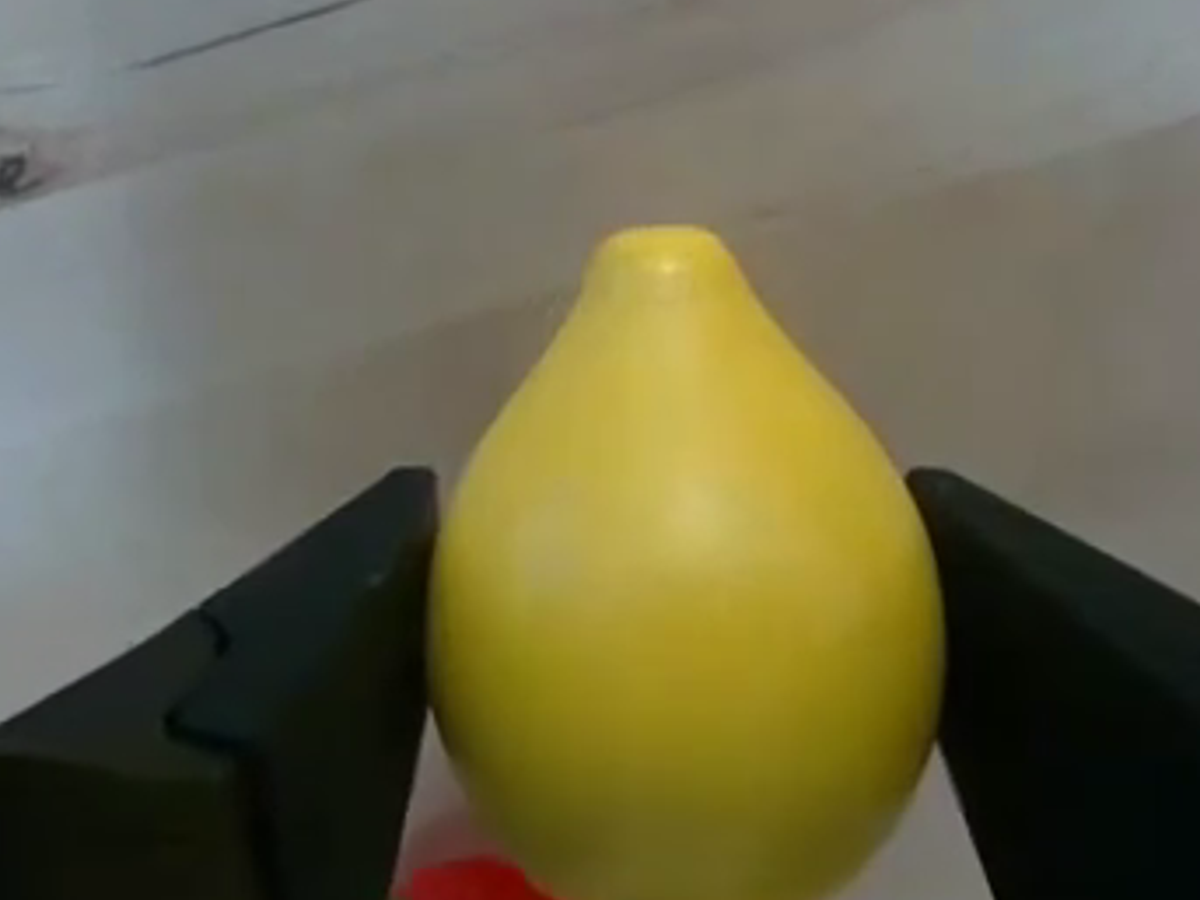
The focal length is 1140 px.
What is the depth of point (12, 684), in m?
0.127
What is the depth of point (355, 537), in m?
0.087
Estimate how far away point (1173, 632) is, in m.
0.073
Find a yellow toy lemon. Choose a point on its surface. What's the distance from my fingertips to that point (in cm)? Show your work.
Where the fingertips would meet: at (695, 531), depth ≈ 11.0 cm
Yellow toy lemon: at (680, 586), depth ≈ 8.0 cm
Forward = object depth − fingertip depth = 8.0 − 11.0 = -3.0 cm
Right of the fingertips ≈ -0.4 cm
Down from the fingertips ≈ -0.1 cm
Straight-line distance = √(forward² + right² + down²) = √((-3.0)² + (-0.4)² + (-0.1)²) = 3.0 cm
